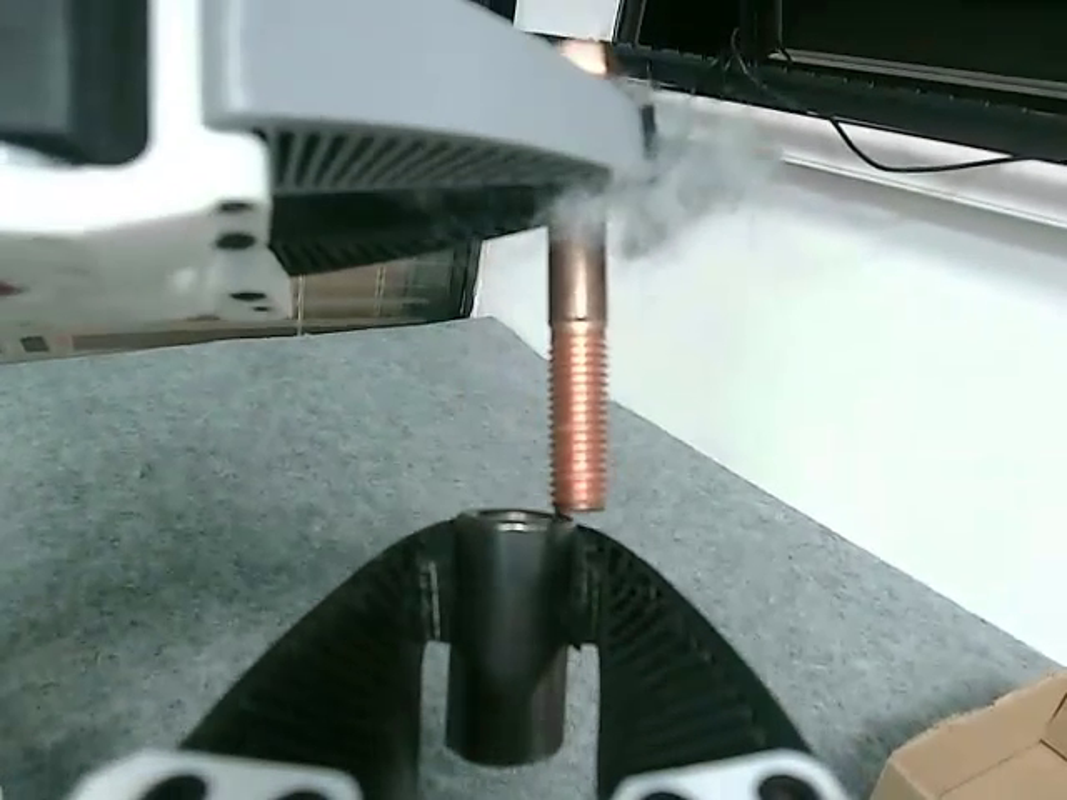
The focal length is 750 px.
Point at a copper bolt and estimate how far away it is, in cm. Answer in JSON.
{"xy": [579, 400], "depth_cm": 12.7}
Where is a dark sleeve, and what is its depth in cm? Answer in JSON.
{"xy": [509, 640], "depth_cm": 11.3}
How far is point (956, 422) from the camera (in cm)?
47.2
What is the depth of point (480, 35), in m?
0.09
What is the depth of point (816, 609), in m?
0.45
